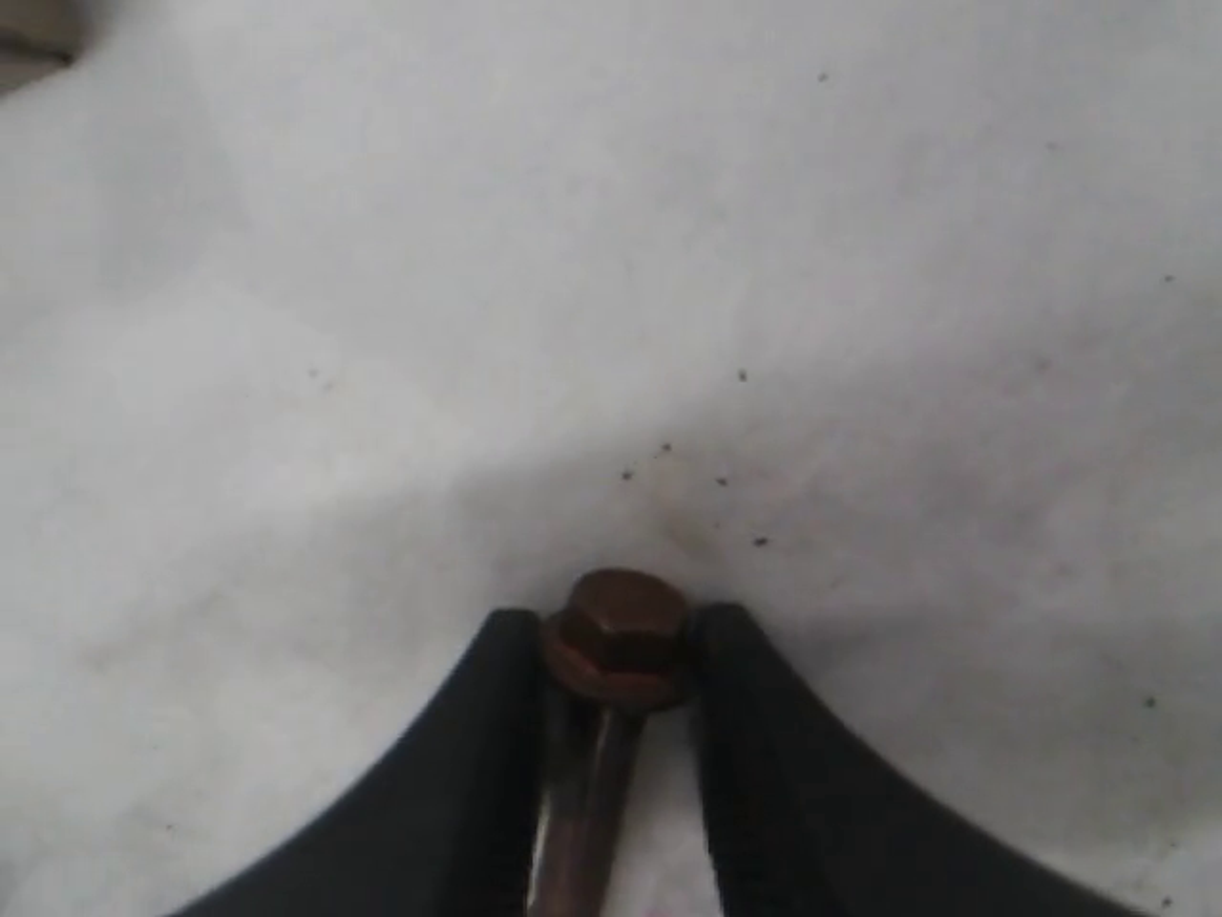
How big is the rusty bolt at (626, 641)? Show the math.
Real span ≈ 1.6 cm
Edge pixels: (543, 639), (682, 643)
Span in the image = √((682 - 543)² + (643 - 639)²) = 139 px
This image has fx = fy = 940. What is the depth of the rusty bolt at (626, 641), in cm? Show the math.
Distance from the camera = focal length × real span / span in the image = 940 × 1.6 / 139 = 10.8 cm
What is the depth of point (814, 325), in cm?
11.1
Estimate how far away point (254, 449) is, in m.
0.123
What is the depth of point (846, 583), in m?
0.117
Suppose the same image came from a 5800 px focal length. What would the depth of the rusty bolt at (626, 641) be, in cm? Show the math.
Distance from the camera = focal length × real span / span in the image = 5800 × 1.6 / 139 = 66.8 cm
